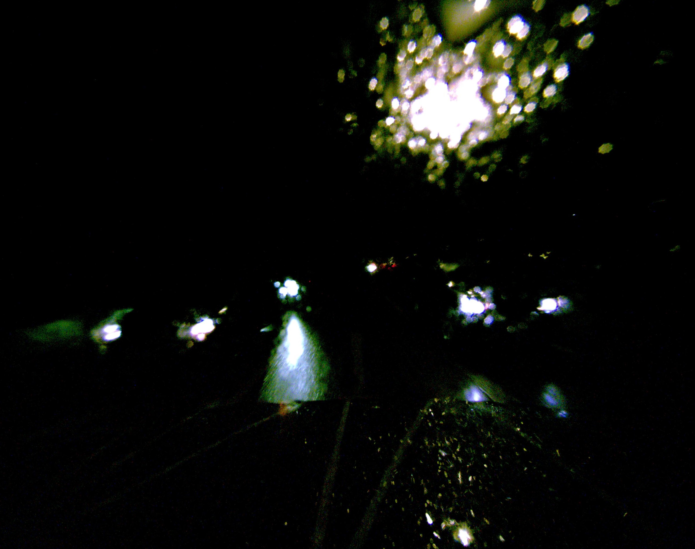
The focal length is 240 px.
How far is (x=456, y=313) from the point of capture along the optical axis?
471 centimetres

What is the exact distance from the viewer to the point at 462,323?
4.66 m

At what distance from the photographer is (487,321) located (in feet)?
14.6

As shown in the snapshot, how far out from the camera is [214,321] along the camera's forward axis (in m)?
3.88

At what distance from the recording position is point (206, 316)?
148 inches

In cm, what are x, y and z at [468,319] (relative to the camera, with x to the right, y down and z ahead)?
(226, 79, 461)

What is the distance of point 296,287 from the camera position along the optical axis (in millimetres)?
11041

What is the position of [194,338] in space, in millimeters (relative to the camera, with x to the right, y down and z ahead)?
(-2360, 941, 3733)

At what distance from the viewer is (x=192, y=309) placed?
4165mm

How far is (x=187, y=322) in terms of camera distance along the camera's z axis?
12.3 ft

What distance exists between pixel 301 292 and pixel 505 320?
8.91 m

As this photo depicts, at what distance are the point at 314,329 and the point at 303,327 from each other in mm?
544

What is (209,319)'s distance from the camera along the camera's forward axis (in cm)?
381

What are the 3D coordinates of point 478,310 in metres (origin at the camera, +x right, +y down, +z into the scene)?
(2.40, 0.62, 4.52)
